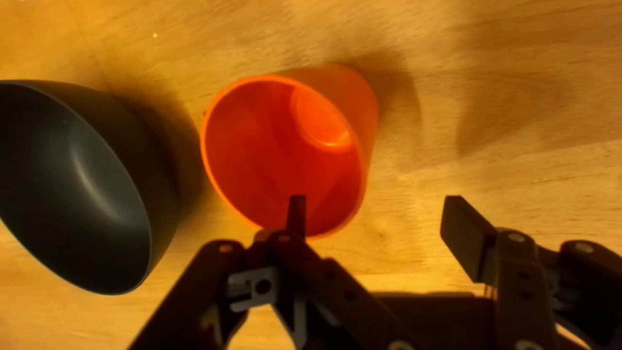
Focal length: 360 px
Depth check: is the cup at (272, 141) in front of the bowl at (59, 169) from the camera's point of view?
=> Yes.
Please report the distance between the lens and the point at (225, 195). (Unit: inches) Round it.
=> Around 7 inches.
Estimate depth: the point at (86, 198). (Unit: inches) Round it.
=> Around 13 inches.
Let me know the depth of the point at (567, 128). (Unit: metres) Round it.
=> Around 0.19 metres.
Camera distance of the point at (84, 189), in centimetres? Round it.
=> Around 33 centimetres.
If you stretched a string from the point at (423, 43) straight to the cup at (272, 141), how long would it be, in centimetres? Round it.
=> Around 10 centimetres.
